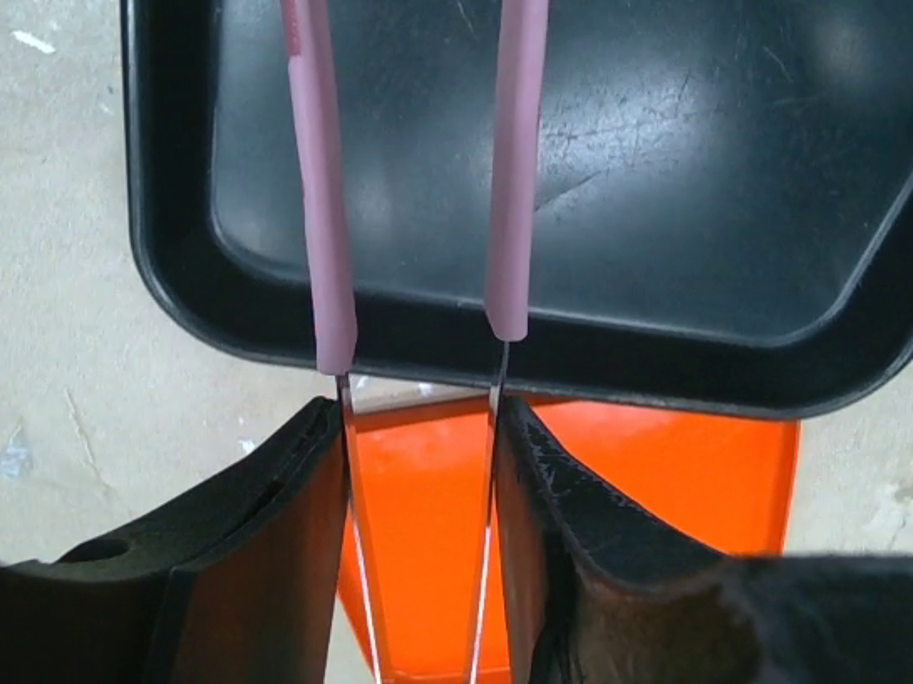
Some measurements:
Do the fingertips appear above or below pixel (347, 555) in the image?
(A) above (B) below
(A)
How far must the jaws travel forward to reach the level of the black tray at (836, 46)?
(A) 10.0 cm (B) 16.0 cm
(A)
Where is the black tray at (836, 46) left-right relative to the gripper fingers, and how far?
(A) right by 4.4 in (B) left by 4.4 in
(A)
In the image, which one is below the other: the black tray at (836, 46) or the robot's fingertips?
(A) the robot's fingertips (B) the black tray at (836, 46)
(A)
